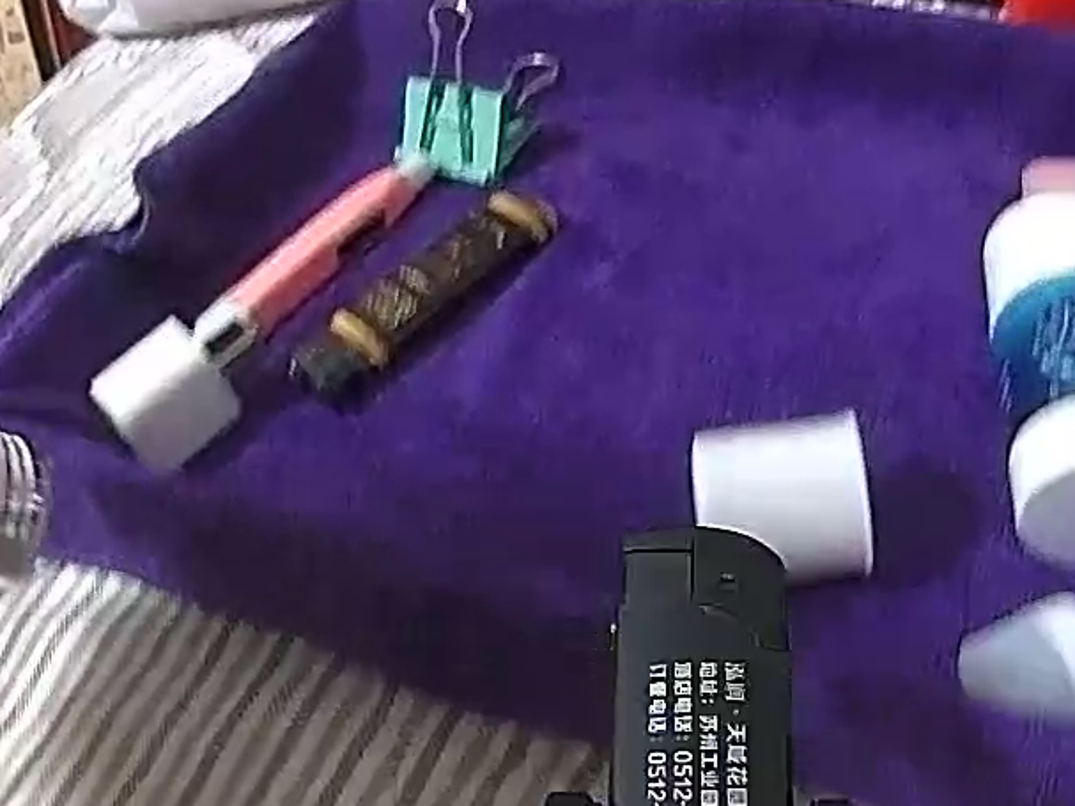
Let me know the depth of the black lighter seen at (702, 805).
[a] 47 cm [b] 24 cm [c] 12 cm
Answer:
[c]
Which is farther out, the white roll seen at (781, 486) or the purple towel seen at (771, 181)?
[a] the white roll [b] the purple towel
Answer:
[b]
How much is the width of the white roll seen at (781, 486)?
[a] 5 cm [b] 9 cm [c] 14 cm [d] 3 cm
Answer:
[d]
